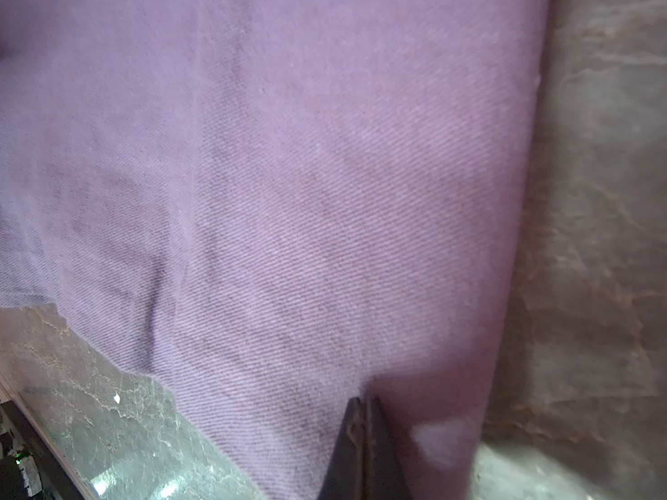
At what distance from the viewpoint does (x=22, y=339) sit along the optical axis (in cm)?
35.7

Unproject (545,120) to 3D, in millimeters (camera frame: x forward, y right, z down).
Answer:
(78, 58, -33)

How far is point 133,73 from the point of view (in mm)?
139

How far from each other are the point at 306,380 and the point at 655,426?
99 millimetres

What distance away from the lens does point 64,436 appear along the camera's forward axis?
319 mm

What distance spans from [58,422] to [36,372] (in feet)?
0.188

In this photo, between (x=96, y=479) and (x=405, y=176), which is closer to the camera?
(x=405, y=176)

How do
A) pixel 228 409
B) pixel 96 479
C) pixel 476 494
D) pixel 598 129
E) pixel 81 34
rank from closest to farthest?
pixel 598 129 → pixel 476 494 → pixel 228 409 → pixel 81 34 → pixel 96 479

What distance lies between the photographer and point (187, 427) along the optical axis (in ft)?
0.644

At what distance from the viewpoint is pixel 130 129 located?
142 millimetres

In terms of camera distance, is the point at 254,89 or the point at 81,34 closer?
the point at 254,89

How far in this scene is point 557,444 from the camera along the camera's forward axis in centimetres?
8.6

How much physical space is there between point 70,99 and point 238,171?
0.415 feet

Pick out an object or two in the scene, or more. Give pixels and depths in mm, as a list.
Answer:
- cloth [259, 191]: 104 mm

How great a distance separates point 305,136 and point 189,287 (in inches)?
2.88

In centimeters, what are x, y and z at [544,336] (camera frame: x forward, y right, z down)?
(8.5, 6.2, 2.4)

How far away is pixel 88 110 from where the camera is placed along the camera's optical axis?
0.159 m

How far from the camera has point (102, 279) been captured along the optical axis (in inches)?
6.28
